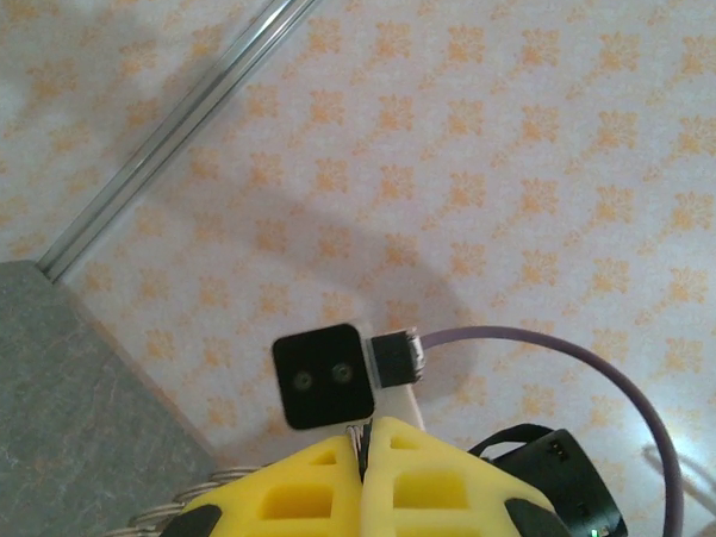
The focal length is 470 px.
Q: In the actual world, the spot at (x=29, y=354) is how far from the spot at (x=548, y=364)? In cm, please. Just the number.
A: 67.1
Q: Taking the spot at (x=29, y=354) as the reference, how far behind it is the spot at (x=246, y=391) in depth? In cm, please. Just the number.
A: 14.9
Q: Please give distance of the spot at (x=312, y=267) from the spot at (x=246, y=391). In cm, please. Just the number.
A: 21.9
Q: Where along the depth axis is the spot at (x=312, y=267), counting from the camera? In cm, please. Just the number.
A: 67.8
